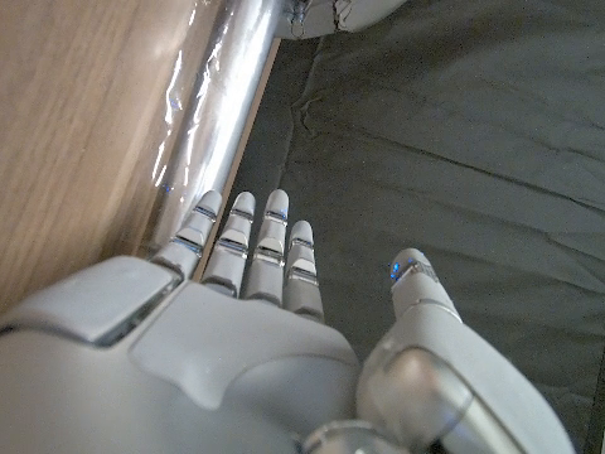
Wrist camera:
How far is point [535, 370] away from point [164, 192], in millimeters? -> 757 millimeters
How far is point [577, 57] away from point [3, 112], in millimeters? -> 965 millimeters
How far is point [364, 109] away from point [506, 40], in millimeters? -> 354 millimeters
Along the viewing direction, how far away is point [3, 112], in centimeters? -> 9.3 centimeters
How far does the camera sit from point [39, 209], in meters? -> 0.119 meters
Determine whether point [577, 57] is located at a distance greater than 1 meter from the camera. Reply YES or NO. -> NO
